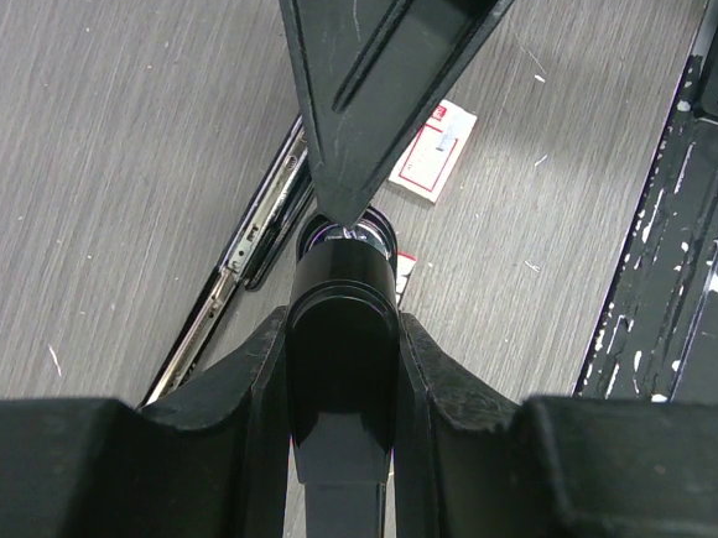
> distance from the table at (100, 150) to the stapler at (341, 275)?
a. 2746 mm
b. 325 mm
c. 1348 mm
d. 662 mm
b. 325 mm
> From this vantage point, how far off is the table at (100, 150)?
a. 600 mm
b. 219 mm
c. 132 mm
d. 363 mm
d. 363 mm
> How far from the camera would you say the stapler at (341, 275) is?
a. 196 mm
b. 118 mm
c. 324 mm
d. 537 mm
b. 118 mm
